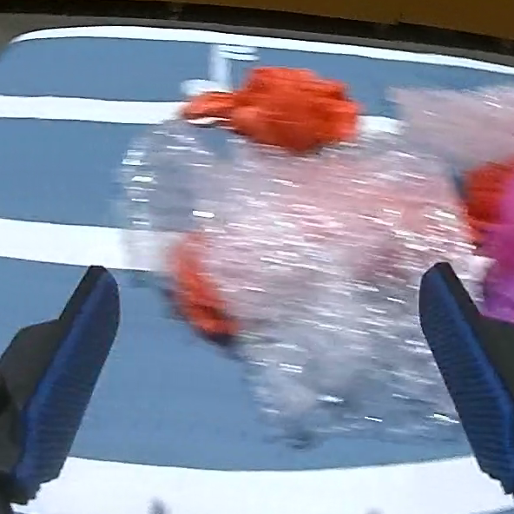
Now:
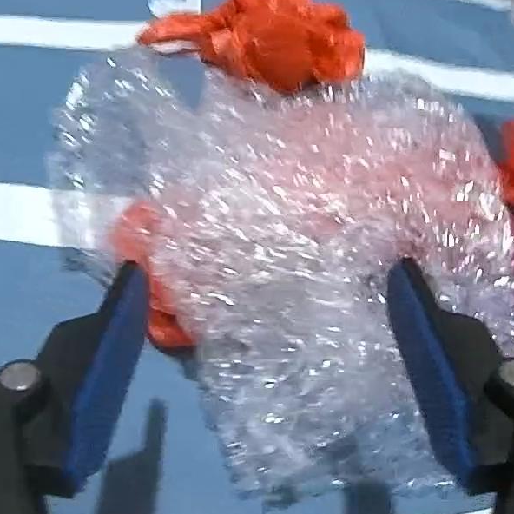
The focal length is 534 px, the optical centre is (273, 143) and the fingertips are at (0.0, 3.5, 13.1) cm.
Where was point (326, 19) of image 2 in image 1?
[327, 93]
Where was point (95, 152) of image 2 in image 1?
[151, 199]
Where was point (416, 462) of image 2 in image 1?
[407, 414]
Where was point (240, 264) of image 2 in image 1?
[266, 267]
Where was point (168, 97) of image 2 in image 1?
[208, 157]
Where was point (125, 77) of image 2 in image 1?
[171, 143]
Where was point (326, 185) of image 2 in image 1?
[326, 211]
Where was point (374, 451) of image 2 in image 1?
[372, 403]
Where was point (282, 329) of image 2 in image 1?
[299, 312]
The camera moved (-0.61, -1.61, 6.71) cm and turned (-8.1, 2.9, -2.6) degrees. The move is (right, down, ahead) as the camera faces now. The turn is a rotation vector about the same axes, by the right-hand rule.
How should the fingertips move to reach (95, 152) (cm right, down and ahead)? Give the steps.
Match in image 1: (151, 199)
Lens distortion: small
With the camera's turn undone = (151, 199) rotated by (8.1, -2.9, 2.6) degrees = (122, 117)
Shift in y = 117 - 152 = -35 px
Pixels from centre = 117 - 143 = -26 px
Depth = (focal length * move down - pixels from centre * move ahead) / shift = (534 * (-1.61) - (-26) * 6.71) / (-35) = (-859.74 - (-174.46)) / (-35) = -685.28 / (-35) = 19.6 cm
Right of the camera ~ -6.8 cm
Down from the camera ~ 0.3 cm
From the fingertips = (right, down, depth) - fingertips = (-6.8, 0.3, 19.6) - (0.0, 3.5, 13.1) = (-6.8, -3.2, 6.5) cm
Between the fingers? no
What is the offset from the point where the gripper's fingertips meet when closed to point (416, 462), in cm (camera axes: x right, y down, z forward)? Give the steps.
Match in image 1: (407, 414)
Lens distortion: too large to triangulate
Estimated depth ~ 14.2 cm
Right of the camera ~ 4.5 cm
Down from the camera ~ 10.0 cm
From the fingertips = (right, down, depth) - fingertips = (4.5, 10.0, 14.2) - (0.0, 3.5, 13.1) = (4.5, 6.5, 1.1) cm
Between the fingers? no
